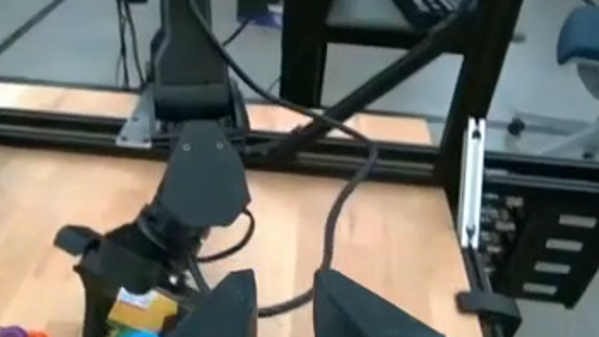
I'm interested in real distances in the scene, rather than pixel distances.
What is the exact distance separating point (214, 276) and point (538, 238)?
450 millimetres

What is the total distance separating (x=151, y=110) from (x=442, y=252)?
17.58 inches

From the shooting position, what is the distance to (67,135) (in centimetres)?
74.0

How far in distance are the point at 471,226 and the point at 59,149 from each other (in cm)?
54.1

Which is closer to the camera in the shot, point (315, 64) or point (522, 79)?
point (315, 64)

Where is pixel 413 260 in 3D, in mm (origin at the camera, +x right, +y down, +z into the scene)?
(123, 103, 627)

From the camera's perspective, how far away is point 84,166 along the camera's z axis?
709mm

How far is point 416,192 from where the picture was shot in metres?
0.731

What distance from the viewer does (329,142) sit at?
77.4 centimetres

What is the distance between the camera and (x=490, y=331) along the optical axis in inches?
21.90

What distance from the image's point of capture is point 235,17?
315.0 cm

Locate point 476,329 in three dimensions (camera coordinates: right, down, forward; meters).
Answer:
(0.170, 0.157, 0.556)

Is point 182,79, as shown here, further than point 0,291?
No

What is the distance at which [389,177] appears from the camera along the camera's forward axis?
741 millimetres

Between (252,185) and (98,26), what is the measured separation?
2.807 m

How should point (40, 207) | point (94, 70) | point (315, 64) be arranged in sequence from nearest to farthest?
1. point (40, 207)
2. point (315, 64)
3. point (94, 70)

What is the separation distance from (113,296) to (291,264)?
0.682 feet

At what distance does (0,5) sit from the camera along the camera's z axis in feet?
10.959

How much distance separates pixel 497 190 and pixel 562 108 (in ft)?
6.981

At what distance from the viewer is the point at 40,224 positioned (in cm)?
61.1

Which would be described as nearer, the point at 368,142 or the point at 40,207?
the point at 40,207

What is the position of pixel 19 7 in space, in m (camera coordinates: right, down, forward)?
(-1.760, -1.015, 3.333)

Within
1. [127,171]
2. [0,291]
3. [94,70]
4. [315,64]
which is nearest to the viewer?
[0,291]
